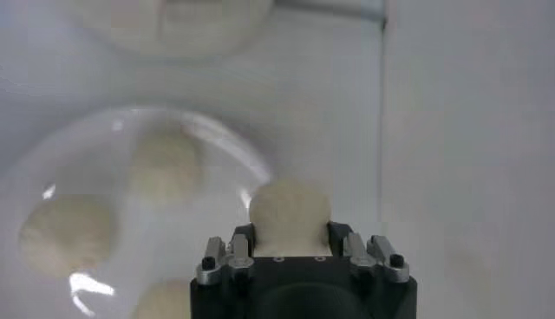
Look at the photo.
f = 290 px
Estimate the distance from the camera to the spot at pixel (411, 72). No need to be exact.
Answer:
approx. 41 cm
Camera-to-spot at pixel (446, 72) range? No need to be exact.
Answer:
approx. 36 cm
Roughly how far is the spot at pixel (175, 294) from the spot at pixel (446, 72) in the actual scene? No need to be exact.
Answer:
approx. 43 cm
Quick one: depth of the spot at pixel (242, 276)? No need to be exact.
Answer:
approx. 15 cm
